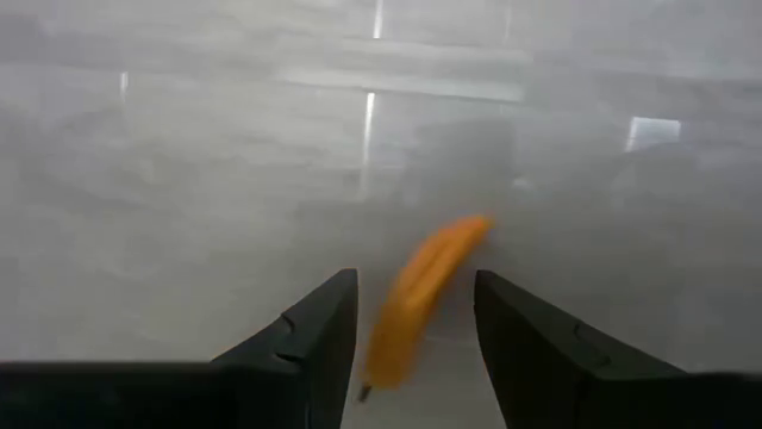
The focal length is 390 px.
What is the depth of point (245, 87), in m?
0.121
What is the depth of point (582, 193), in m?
0.107
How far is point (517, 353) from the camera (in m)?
0.079
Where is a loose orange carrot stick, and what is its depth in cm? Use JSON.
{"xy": [423, 299], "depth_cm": 11.1}
